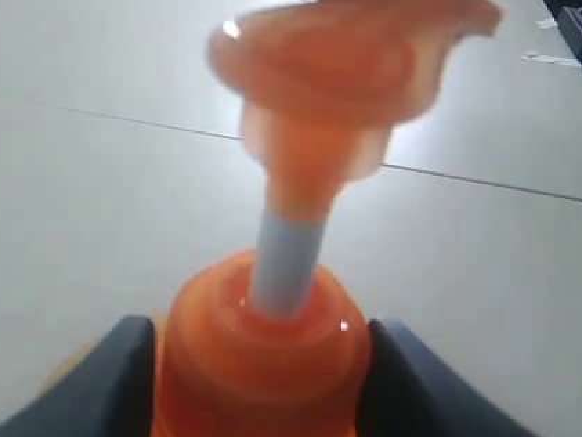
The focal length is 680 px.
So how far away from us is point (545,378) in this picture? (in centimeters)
43.4 centimeters
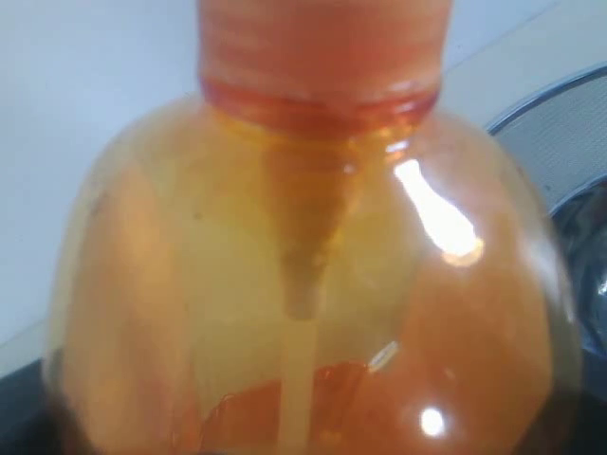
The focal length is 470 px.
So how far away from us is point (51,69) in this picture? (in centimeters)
32.8 centimeters
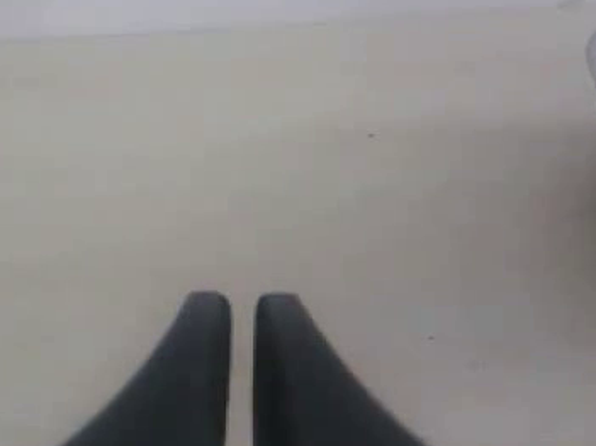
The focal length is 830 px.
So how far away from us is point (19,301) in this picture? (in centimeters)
40.2 centimeters
